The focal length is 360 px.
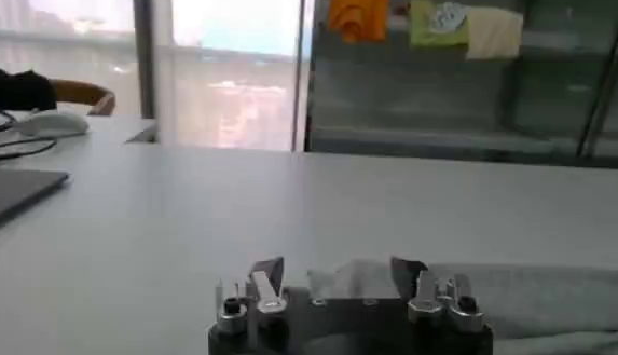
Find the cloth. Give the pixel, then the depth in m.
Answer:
(575,294), 0.274 m

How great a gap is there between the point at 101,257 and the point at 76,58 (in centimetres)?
172.0

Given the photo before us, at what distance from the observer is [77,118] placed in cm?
63.7

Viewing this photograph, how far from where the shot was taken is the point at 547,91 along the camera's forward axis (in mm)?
1342

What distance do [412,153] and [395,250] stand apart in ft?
4.29

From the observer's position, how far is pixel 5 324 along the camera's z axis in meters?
0.22

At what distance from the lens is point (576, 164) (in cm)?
119.8

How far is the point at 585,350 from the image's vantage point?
0.22 meters

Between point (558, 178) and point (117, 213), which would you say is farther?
point (558, 178)

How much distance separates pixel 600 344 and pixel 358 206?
253mm

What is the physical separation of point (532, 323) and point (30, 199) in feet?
1.51

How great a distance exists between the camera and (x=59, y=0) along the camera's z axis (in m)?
1.55

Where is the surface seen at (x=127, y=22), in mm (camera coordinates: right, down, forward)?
(-807, -692, 1597)

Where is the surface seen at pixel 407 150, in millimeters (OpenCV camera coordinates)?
(433, -118, 1559)

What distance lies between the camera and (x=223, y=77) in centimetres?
166.8

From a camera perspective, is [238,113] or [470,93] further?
[238,113]

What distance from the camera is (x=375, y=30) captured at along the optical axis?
1076mm

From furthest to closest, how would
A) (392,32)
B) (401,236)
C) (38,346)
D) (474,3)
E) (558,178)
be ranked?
1. (474,3)
2. (392,32)
3. (558,178)
4. (401,236)
5. (38,346)
